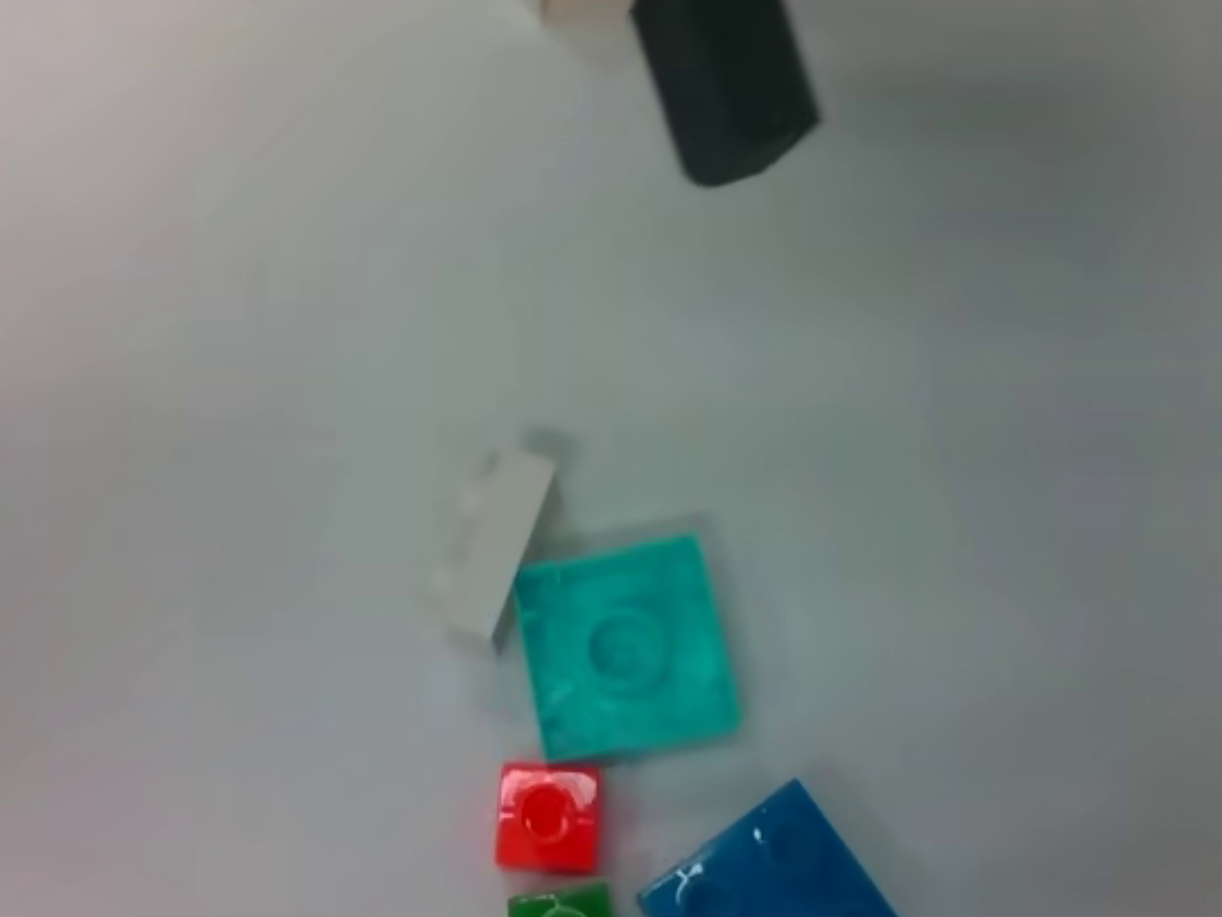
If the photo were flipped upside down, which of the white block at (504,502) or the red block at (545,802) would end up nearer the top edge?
the red block

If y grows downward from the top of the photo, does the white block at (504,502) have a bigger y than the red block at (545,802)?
no

